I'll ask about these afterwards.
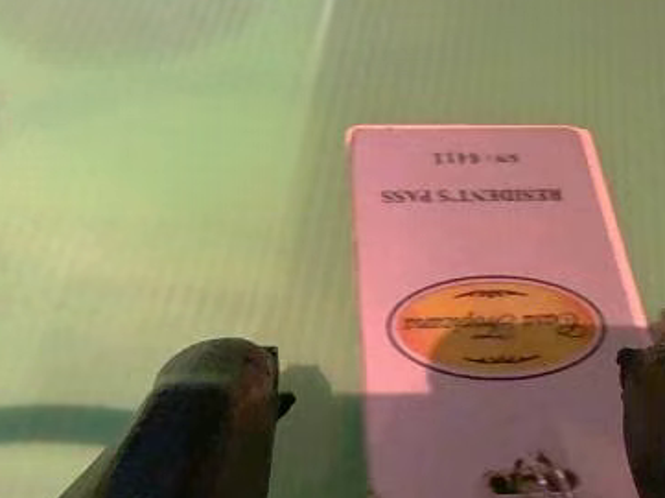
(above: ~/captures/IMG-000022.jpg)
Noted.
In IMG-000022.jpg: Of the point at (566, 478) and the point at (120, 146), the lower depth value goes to the point at (566, 478).
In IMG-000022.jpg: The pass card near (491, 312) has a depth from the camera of 5 inches.
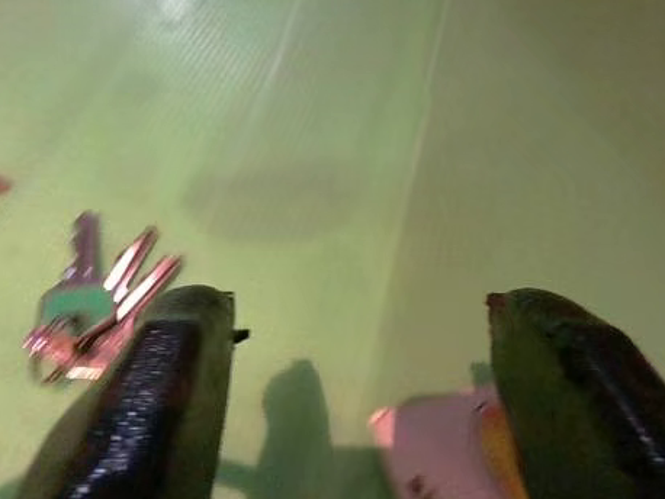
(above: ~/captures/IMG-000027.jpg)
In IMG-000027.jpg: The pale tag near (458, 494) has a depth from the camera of 5 inches.
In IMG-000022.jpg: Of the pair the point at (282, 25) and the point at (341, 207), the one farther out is the point at (282, 25).
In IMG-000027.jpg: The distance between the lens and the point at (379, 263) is 7 inches.
